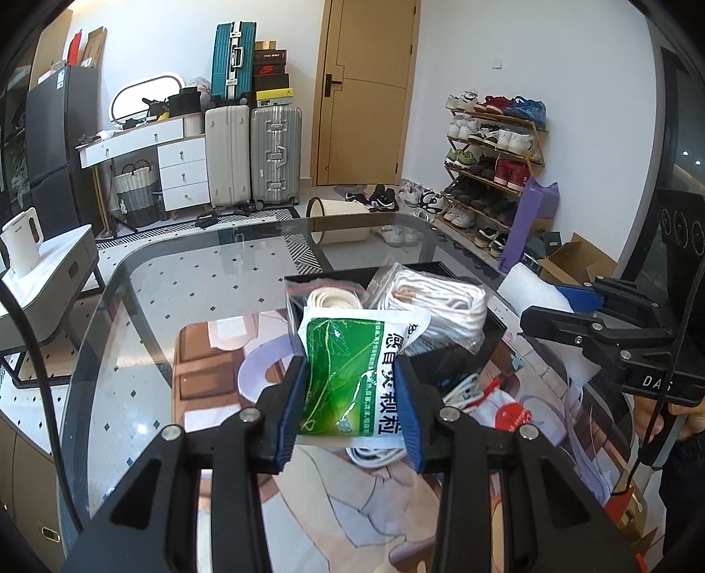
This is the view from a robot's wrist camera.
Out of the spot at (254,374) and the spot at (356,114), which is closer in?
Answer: the spot at (254,374)
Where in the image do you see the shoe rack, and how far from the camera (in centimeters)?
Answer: (494,168), 136.9 centimeters
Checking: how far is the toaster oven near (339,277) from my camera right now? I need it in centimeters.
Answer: no toaster oven visible
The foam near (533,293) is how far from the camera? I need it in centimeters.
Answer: 14.3 centimeters
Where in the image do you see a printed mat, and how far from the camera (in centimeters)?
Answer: (212,366), 23.7 centimeters
